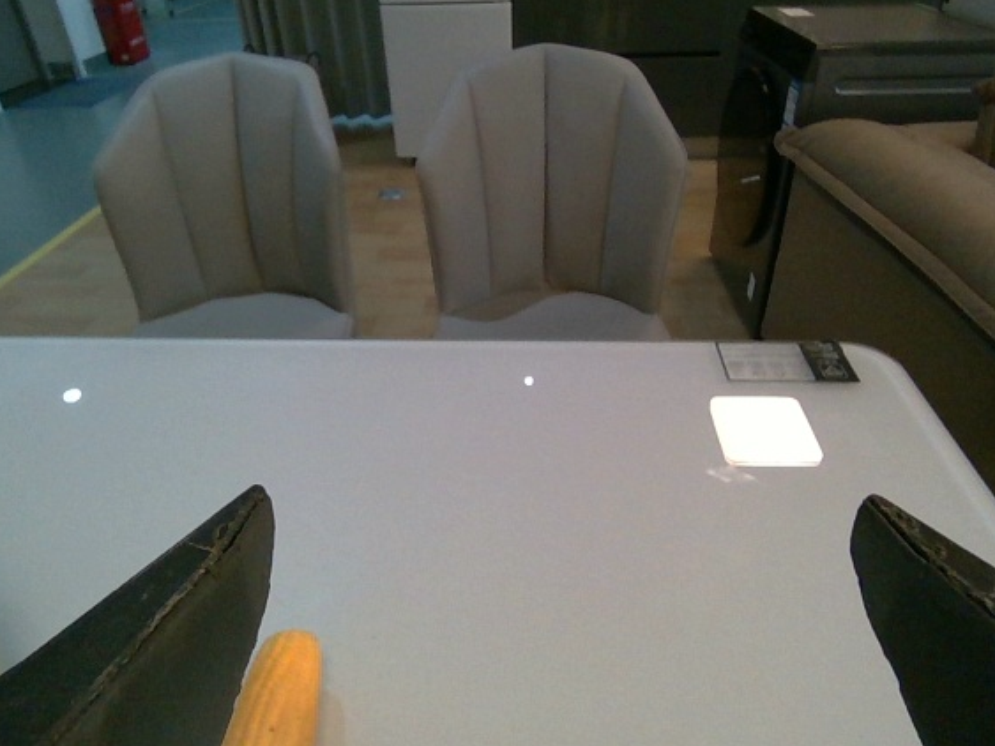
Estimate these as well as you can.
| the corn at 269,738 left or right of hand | left |
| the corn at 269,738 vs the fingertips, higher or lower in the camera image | lower |
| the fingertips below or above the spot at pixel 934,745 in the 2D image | above |
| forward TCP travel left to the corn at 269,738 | 14.9 cm |
